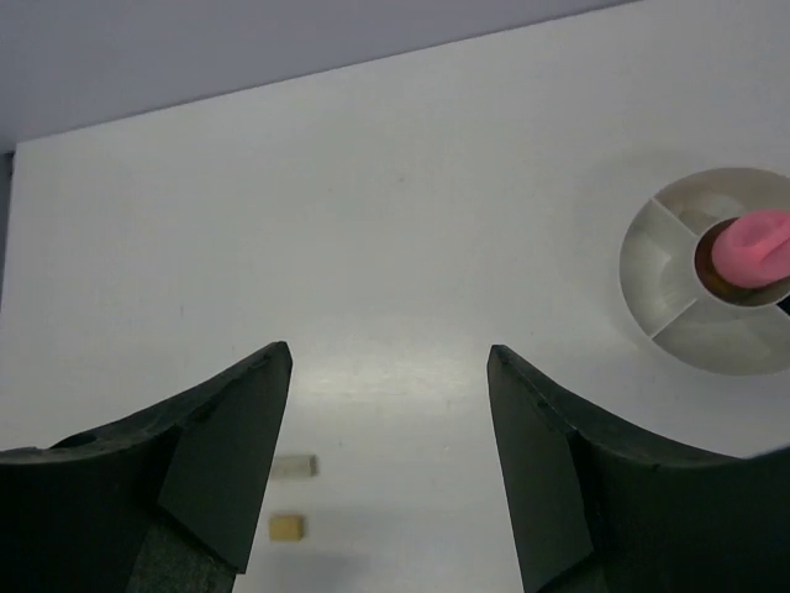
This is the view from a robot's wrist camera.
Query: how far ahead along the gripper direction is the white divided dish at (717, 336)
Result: About 11.3 centimetres
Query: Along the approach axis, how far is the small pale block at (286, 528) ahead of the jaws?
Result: About 4.8 centimetres
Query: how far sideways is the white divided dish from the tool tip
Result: 22.3 centimetres to the right
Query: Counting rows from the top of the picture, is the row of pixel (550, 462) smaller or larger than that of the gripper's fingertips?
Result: Larger
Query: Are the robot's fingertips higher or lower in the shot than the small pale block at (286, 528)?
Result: Higher
